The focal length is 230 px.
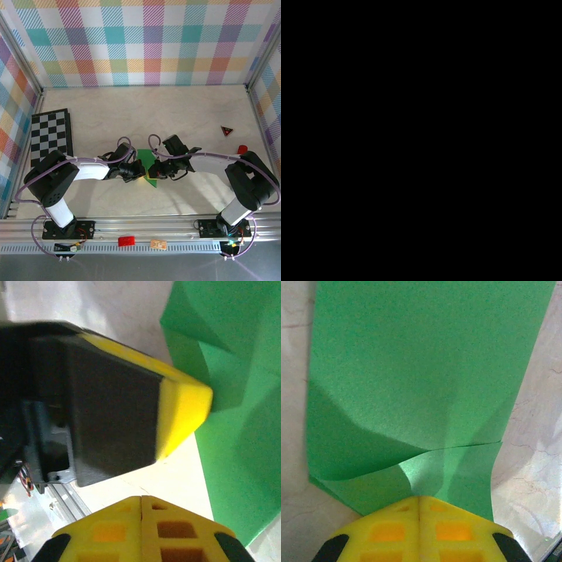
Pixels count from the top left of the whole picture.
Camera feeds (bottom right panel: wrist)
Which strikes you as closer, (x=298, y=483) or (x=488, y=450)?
(x=298, y=483)

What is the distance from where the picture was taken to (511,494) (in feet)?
0.53

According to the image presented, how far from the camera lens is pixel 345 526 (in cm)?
6.7

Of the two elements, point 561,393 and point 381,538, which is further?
point 561,393

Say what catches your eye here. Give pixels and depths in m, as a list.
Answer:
- sheet (426, 369): 0.077 m

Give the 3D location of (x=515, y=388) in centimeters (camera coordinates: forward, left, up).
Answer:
(12.1, -4.9, 1.7)

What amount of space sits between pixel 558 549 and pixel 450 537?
377mm

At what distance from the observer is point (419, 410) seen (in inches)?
3.17

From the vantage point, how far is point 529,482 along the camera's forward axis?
0.18 meters

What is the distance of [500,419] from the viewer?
0.12m

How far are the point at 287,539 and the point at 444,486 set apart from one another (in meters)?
0.06

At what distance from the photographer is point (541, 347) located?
12.7cm

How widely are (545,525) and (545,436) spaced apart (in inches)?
5.75

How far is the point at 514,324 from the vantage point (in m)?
0.10

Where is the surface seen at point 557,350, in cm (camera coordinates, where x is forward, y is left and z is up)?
(14.2, -8.3, 4.4)

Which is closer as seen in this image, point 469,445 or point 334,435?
point 334,435

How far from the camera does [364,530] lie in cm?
6.6

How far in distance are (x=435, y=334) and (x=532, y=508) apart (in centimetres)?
19.6
